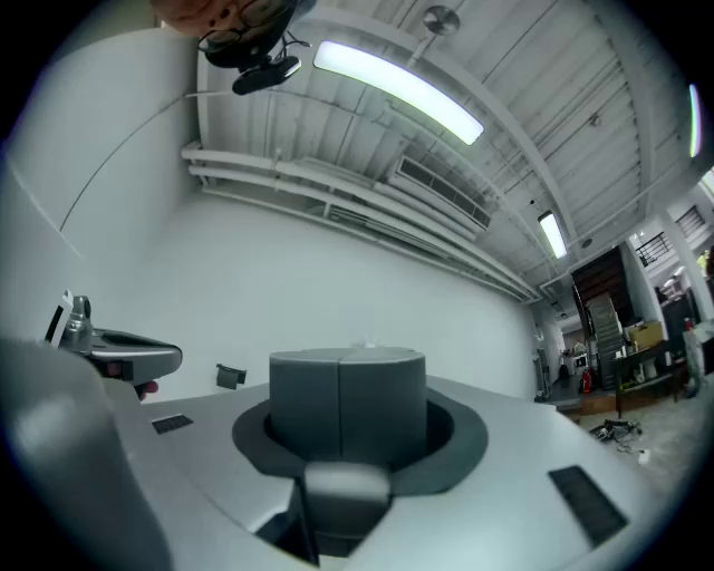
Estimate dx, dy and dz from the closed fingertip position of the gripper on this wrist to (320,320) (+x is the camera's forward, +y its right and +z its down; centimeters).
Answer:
(113.0, -29.9, 18.1)

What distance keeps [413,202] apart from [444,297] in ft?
3.73

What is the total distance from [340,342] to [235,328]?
75.8 cm

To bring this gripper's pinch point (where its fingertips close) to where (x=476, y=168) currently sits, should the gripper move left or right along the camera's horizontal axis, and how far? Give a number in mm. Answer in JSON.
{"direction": "right", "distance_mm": 927}

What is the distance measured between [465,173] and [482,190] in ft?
0.94

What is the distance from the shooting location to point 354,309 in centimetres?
138.3

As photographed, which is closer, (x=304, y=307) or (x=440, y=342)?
(x=304, y=307)

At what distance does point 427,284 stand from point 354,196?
4.083 feet

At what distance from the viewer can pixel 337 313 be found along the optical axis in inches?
51.58

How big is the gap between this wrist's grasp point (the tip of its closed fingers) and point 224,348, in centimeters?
124.2

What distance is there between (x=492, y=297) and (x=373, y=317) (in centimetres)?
233.1

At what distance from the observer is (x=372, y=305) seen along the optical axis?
1.46m

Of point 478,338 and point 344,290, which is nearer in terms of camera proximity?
point 344,290

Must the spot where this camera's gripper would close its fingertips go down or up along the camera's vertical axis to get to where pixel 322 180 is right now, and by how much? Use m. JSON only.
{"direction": "up", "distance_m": 0.911}

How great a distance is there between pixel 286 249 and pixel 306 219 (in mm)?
415

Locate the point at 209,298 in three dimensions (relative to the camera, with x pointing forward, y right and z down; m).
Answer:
(0.958, -1.087, 0.061)

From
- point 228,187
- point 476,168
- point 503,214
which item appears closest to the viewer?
point 476,168

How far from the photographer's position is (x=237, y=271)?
1109mm

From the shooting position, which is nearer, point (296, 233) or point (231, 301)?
point (231, 301)

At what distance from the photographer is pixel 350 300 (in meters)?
1.40

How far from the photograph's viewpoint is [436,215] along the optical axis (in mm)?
1476

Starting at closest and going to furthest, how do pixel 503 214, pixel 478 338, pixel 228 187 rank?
pixel 228 187
pixel 503 214
pixel 478 338

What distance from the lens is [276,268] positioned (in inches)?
49.11

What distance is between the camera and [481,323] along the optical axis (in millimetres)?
2006

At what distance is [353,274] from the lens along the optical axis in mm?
1504

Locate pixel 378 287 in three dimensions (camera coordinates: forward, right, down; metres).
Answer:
(1.563, 0.164, -0.024)

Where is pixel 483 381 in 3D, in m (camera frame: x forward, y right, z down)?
(1.642, 1.503, 1.135)
